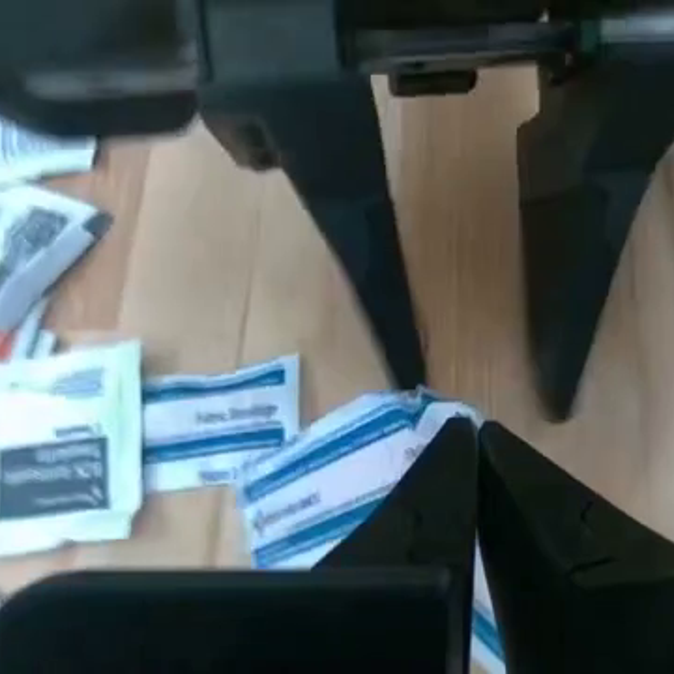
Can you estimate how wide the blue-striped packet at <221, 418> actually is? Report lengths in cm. About 3.1 cm
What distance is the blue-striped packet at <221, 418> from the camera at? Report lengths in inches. About 6.8 in
